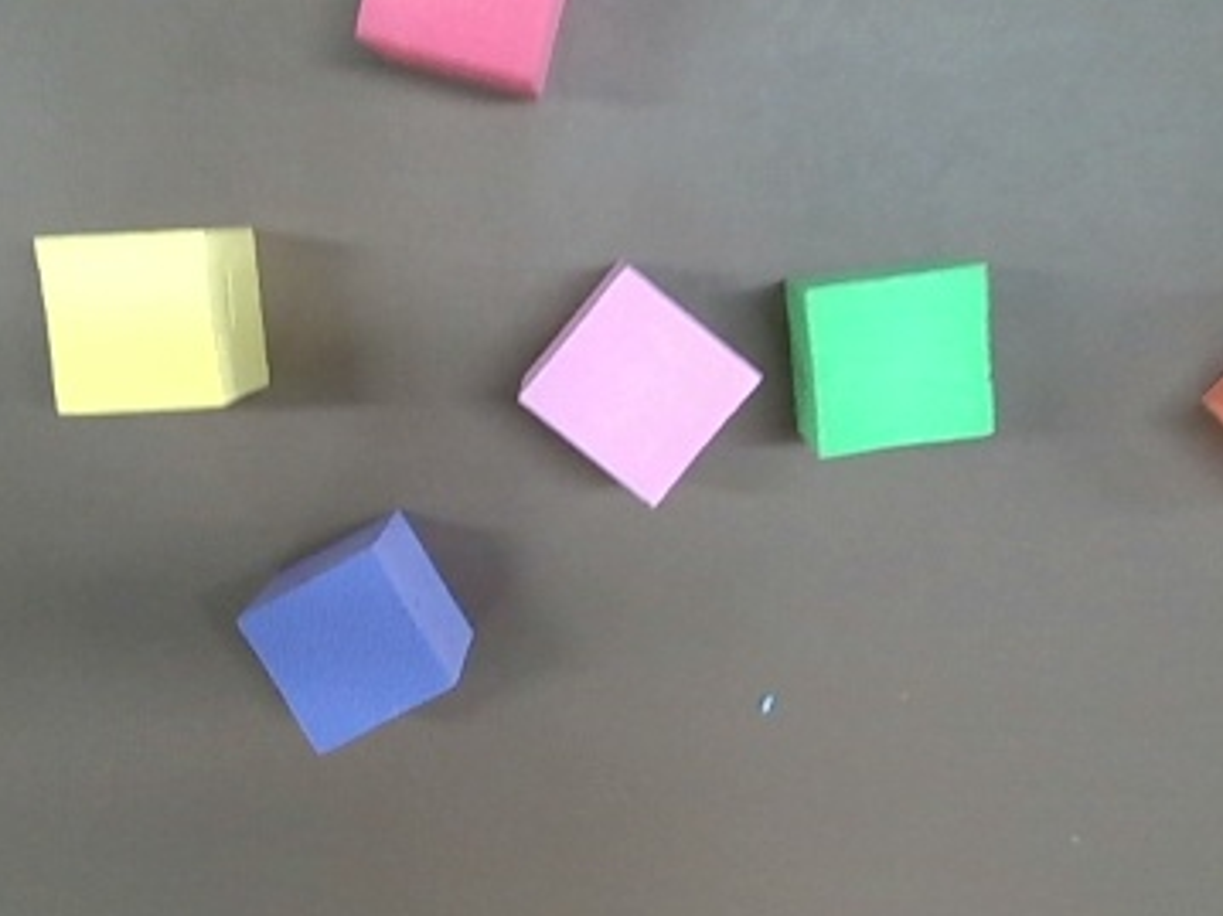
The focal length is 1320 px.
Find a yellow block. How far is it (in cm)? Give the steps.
Position in the image: (151, 311)
Opposite edges: (50, 326), (260, 315)
Span in pixels = √((260 − 50)² + (326 − 315)²) = 210 px
Real span ≈ 7.5 cm
Depth = focal length × real span / span in pixels = 1320 × 7.5 / 210 = 47.1 cm
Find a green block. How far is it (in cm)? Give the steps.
Position in the image: (894, 369)
Opposite edges: (796, 369), (990, 350)
Span in pixels = √((990 − 796)² + (369 − 350)²) = 195 px
Real span ≈ 6.6 cm
Depth = focal length × real span / span in pixels = 1320 × 6.6 / 195 = 44.7 cm
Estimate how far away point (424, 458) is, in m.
0.53
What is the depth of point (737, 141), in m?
0.49
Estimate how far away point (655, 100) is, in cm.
49.0
